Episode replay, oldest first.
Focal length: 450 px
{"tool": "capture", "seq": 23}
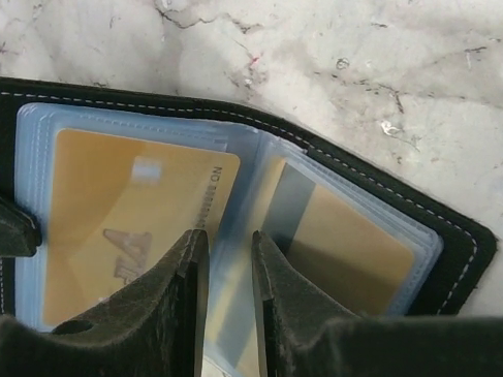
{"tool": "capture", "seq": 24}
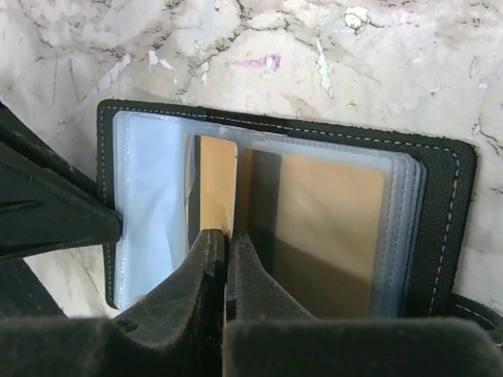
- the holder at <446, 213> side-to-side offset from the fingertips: 2.3 inches to the right
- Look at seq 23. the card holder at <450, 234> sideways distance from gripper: 2.3 inches to the right
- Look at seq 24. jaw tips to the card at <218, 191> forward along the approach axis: 0.7 inches
